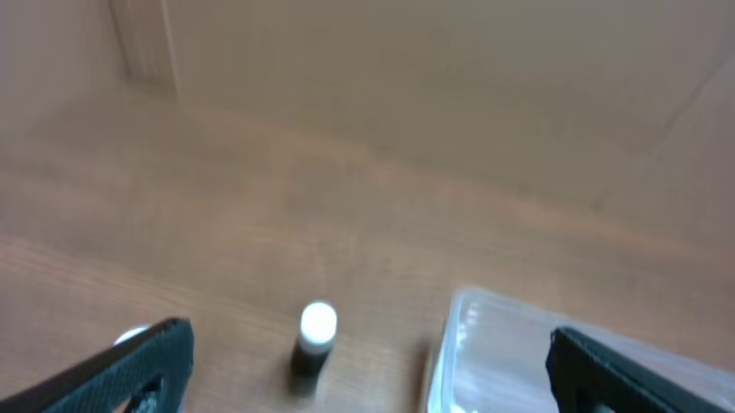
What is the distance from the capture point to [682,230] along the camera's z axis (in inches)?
26.90

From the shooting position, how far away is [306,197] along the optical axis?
562mm

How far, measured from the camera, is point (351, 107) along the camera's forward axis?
63.6 centimetres

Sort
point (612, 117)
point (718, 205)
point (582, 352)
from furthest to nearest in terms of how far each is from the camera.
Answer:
point (718, 205) → point (612, 117) → point (582, 352)

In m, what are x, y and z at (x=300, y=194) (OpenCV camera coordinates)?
(-0.104, -0.020, 0.563)

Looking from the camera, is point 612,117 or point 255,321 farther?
point 612,117

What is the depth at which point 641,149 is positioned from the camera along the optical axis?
23.47 inches

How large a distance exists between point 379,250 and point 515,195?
0.310m

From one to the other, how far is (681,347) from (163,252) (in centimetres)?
69.3

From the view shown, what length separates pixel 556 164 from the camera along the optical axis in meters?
0.641

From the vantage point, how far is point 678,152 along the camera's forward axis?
0.589 metres

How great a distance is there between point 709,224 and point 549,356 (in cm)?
80.4

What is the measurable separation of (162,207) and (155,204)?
0.034 ft

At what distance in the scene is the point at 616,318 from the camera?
20.51 inches

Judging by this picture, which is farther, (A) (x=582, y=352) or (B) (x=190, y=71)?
(B) (x=190, y=71)

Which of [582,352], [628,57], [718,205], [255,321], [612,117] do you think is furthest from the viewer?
[718,205]

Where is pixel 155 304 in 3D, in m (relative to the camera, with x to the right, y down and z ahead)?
(-0.229, 0.104, 0.397)

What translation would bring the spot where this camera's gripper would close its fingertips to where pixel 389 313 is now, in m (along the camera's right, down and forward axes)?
(0.026, 0.094, 0.355)

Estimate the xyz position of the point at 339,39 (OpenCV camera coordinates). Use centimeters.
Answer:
(-4.5, -25.5, 56.4)

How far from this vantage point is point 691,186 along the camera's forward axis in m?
0.623

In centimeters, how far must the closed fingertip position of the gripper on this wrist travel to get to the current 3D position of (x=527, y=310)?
33.1

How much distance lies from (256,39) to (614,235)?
0.692 metres

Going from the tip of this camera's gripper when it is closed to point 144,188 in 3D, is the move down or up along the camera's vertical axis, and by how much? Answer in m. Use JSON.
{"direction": "up", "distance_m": 0.060}

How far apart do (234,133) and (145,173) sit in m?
0.160

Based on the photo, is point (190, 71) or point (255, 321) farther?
point (190, 71)

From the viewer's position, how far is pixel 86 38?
0.590 metres

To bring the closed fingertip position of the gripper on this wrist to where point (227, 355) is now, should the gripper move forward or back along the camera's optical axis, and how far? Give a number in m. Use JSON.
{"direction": "forward", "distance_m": 0.281}
